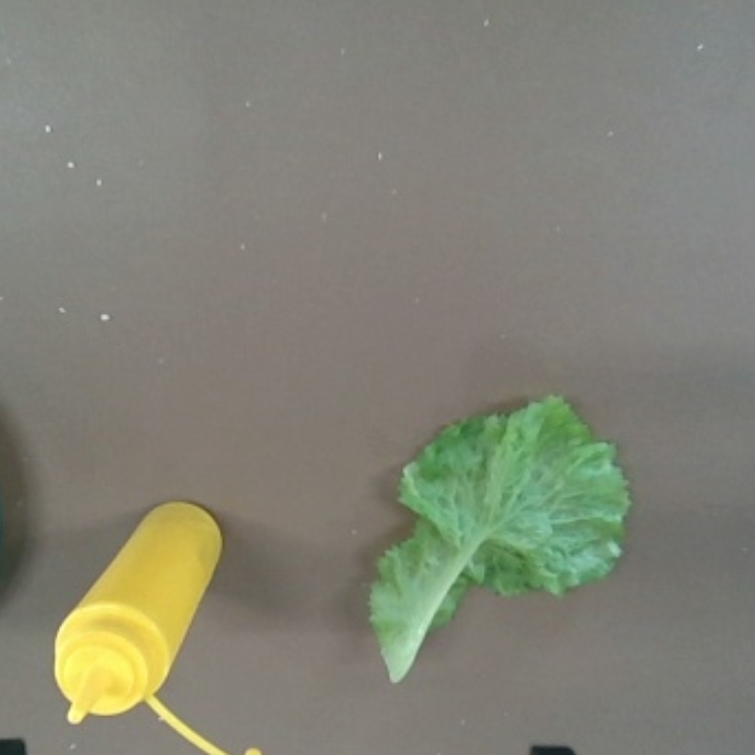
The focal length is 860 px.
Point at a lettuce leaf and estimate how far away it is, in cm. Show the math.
Location: (520, 496)
Edge pixels: (377, 577), (614, 456)
Size in the image = sqrt((614 - 377)^2 + (577 - 456)^2) = 266 px
Actual size: about 14.3 cm
Depth = focal length * actual size / size in the image = 860 * 14.3 / 266 = 46.2 cm
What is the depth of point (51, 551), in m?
0.484
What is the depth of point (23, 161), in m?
0.425
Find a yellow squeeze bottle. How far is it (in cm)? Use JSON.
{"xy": [119, 643], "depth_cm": 33.2}
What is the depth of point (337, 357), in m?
0.450
